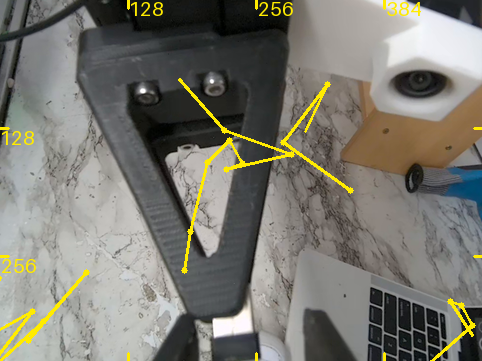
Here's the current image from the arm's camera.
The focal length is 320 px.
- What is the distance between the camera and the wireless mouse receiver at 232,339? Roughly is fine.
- 8 centimeters
